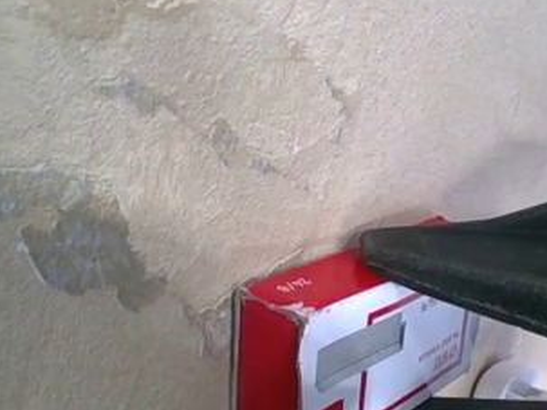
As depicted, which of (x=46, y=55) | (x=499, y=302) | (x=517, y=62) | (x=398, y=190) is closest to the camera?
(x=46, y=55)

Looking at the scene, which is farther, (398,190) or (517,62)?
(517,62)

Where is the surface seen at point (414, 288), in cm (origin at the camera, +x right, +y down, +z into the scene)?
(2.8, 1.7, 15.3)

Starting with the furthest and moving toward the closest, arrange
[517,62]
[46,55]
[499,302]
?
[517,62] > [499,302] > [46,55]

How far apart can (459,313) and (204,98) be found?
84 mm

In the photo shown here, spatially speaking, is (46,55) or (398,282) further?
(398,282)

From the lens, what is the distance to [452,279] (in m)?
0.146

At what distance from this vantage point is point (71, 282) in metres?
0.118

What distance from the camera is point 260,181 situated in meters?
0.143

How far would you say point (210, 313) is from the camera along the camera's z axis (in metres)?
0.140

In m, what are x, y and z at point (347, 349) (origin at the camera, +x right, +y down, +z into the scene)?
(0.014, 0.028, 0.148)

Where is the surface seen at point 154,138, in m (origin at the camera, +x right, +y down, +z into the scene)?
(-0.018, -0.010, 0.123)

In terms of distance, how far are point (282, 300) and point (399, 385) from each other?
0.138 feet

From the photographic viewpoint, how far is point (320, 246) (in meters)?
0.159

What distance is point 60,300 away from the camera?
117mm

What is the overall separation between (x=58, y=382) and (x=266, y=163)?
0.170 feet

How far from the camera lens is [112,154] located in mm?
119

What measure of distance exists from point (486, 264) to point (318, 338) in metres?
0.035

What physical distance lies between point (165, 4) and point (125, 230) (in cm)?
3.4

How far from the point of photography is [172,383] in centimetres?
13.7

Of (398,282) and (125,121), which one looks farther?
(398,282)

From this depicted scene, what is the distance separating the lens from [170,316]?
133 millimetres

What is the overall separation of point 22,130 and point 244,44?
0.041 meters
